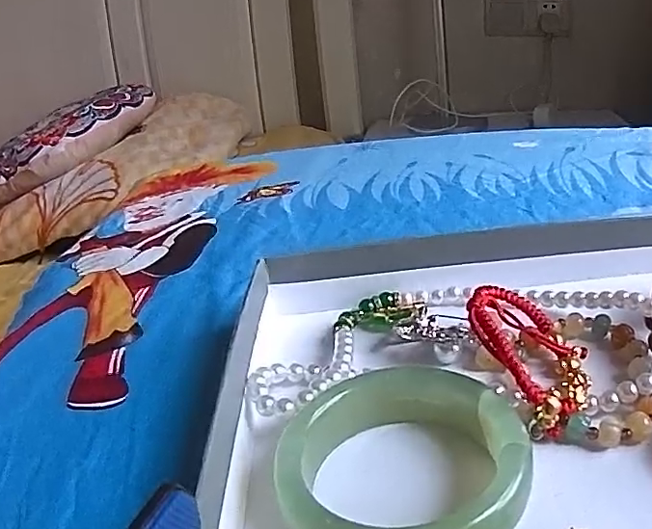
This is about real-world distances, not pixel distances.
spatial distance the point at (177, 300) to the point at (349, 436): 0.153 meters.
far object the point at (199, 260) vs the point at (156, 420): The point at (199, 260).
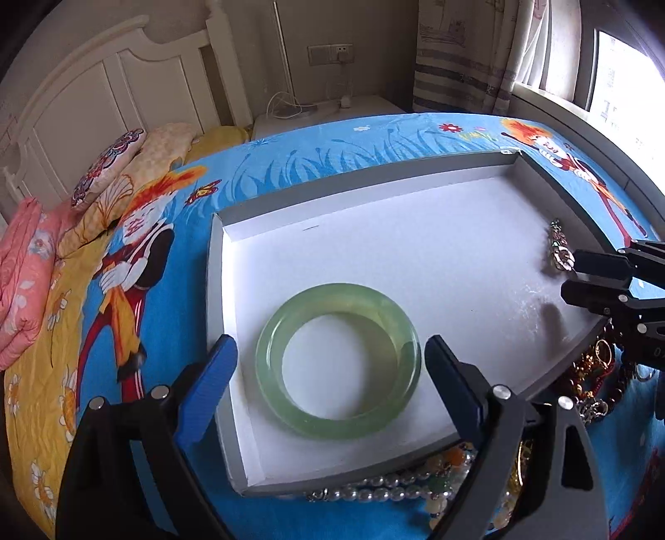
spatial distance the point at (492, 93) to the point at (517, 226): 0.564 meters.
far object the point at (503, 103) vs the point at (282, 469): The point at (503, 103).
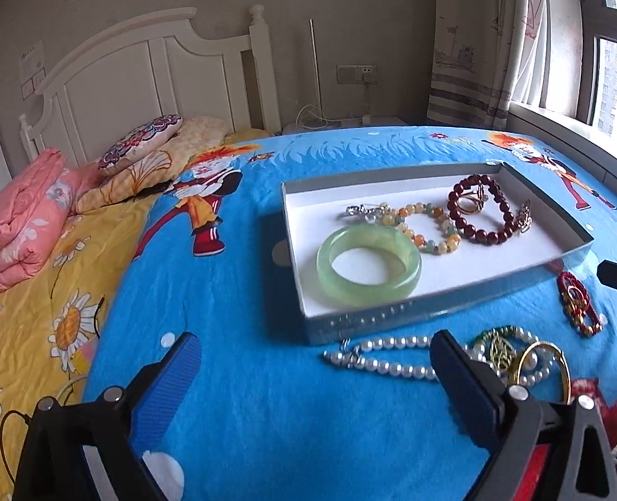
spatial distance the point at (328, 325) to the point at (540, 301): 0.176 meters.
far object the point at (238, 23) vs the point at (454, 454): The point at (238, 23).
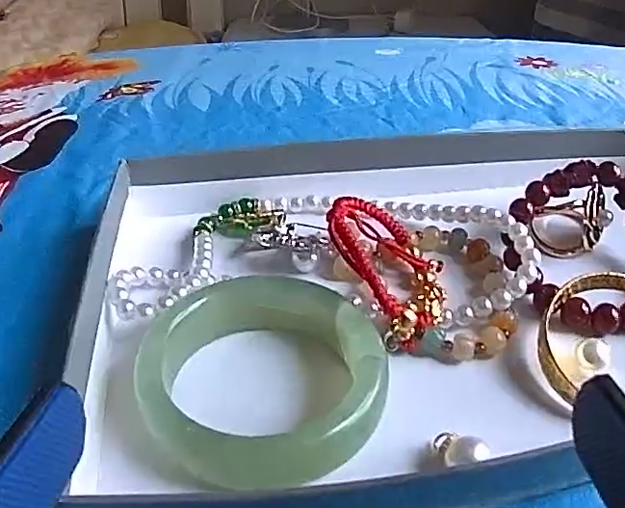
spatial distance the point at (109, 33) to the point at (97, 330): 1.017 meters.
far object the point at (33, 469) vs the point at (42, 9): The point at (42, 9).
